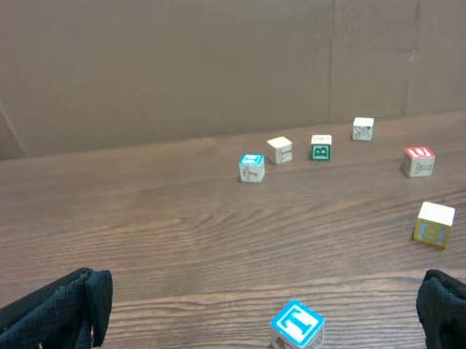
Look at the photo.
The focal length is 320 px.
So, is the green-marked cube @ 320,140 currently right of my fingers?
Yes.
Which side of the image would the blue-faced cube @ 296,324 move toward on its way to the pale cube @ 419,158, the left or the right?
Right.
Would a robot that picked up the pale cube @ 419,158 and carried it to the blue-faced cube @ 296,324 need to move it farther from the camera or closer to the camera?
Closer.
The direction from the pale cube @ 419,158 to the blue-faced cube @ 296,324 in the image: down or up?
Down.
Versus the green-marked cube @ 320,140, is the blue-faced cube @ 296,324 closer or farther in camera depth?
Closer.
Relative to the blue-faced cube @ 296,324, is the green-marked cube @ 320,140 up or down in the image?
Up.
